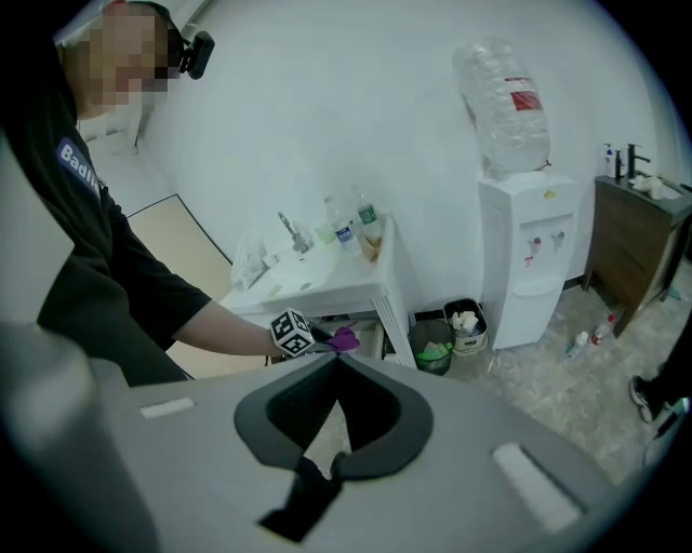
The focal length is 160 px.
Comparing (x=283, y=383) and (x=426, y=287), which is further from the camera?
(x=426, y=287)

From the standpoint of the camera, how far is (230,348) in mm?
276

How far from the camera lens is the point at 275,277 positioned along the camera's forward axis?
103.3 centimetres

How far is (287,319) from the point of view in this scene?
1.155 ft

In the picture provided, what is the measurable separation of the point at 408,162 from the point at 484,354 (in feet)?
3.512

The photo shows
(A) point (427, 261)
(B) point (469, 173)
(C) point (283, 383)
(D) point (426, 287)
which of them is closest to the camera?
(C) point (283, 383)

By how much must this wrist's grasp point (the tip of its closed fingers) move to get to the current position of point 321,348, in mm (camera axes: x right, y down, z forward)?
(-50, 150, 298)

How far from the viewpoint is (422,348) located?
84.9 centimetres

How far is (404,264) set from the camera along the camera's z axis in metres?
0.871

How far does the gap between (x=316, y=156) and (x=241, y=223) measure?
73.1cm

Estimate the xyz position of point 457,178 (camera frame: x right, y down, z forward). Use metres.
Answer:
(0.485, -0.394, 0.552)

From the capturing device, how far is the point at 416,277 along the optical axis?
2.949ft

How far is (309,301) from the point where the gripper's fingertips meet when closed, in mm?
384

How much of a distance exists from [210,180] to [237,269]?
708 millimetres

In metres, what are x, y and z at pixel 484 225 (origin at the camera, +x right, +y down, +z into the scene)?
(0.645, -0.212, 0.592)

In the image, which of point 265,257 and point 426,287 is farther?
point 265,257

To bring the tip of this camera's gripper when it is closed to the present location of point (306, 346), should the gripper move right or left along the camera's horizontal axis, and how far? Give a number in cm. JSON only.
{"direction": "left", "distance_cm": 7.9}

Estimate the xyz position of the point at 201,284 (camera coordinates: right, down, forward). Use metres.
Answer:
(-1.164, 0.108, 1.093)

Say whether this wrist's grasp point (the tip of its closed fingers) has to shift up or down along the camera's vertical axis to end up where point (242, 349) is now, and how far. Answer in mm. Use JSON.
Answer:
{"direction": "down", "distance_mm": 111}

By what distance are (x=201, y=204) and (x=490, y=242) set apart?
6.377 ft

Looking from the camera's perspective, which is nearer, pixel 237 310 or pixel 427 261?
pixel 237 310

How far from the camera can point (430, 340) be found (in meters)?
0.860

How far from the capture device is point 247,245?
996mm

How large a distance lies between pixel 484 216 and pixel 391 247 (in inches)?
19.51

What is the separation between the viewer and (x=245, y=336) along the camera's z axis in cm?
29.9

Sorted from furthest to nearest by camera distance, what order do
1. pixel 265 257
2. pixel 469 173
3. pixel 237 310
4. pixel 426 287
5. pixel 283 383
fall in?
pixel 265 257, pixel 426 287, pixel 237 310, pixel 469 173, pixel 283 383

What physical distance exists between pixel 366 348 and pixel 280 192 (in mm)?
876
